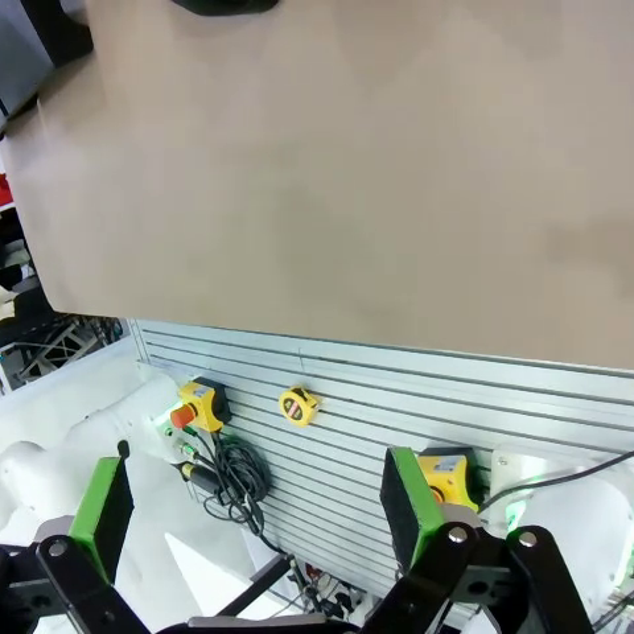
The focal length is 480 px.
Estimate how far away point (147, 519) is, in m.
1.521
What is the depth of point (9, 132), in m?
0.834
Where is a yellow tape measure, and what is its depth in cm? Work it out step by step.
Pixel: (299, 406)
Edges: (282, 393), (311, 418)
Size in pixels = sqrt((311 - 282)^2 + (418 - 393)^2) = 38 px
Actual size: about 5.9 cm
Distance from the camera = focal length * actual size / size in pixels = 480 * 5.9 / 38 = 74.5 cm
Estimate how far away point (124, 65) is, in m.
0.493
